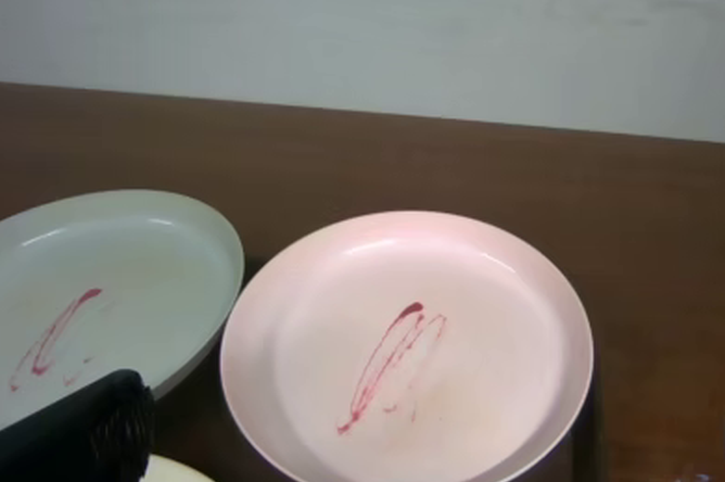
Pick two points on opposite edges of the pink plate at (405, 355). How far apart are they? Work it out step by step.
Physical size ≈ 18.4 cm
Edges: (221, 358), (592, 358)
Apparent size = 592 − 221 = 371 px
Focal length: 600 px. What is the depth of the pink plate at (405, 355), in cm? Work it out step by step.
Distance = focal length × physical size ÷ apparent size = 600 × 18.4 ÷ 371 = 29.8 cm
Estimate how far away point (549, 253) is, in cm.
43.4
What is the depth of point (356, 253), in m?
0.374
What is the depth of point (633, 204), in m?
0.498
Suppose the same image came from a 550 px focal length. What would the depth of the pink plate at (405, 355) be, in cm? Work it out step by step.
Distance = focal length × physical size ÷ apparent size = 550 × 18.4 ÷ 371 = 27.3 cm
